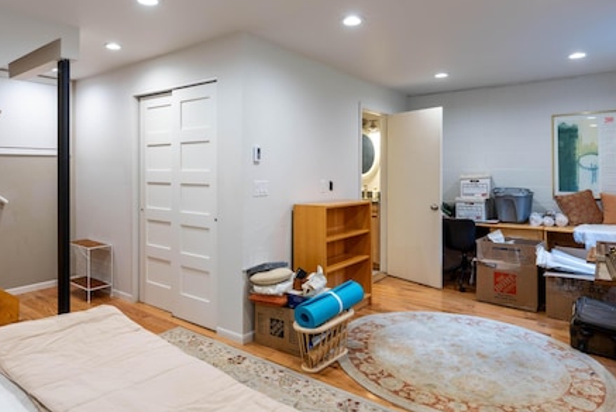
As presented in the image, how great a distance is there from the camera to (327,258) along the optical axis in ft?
12.8

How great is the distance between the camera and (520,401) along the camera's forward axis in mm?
2538

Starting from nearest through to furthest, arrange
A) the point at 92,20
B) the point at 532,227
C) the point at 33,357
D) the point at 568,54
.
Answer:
the point at 33,357 → the point at 92,20 → the point at 568,54 → the point at 532,227

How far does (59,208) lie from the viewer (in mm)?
2868

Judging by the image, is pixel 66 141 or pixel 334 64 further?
pixel 334 64

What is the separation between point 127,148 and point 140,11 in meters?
1.70

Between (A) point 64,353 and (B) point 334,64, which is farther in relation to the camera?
(B) point 334,64

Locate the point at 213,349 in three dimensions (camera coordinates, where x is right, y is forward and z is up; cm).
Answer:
(-72, 305, -106)

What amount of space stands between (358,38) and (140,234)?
280 centimetres

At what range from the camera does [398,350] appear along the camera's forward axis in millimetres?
3142

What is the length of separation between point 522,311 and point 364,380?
7.40 feet

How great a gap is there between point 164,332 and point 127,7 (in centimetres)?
250

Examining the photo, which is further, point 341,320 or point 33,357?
point 341,320

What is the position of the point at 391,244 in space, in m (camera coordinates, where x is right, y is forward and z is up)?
(1.03, 5.19, -0.47)

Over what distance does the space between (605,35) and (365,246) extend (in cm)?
270

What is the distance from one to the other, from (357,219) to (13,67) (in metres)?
3.58

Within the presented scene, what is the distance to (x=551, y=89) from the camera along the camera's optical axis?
4751 mm

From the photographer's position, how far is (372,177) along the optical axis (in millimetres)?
5668

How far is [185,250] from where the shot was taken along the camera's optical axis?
11.7ft

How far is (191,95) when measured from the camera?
134 inches

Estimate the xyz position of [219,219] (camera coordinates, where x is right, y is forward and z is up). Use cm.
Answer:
(-74, 325, -10)

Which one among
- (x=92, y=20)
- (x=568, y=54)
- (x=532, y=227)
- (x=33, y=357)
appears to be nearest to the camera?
(x=33, y=357)

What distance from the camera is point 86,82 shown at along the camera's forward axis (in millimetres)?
4357
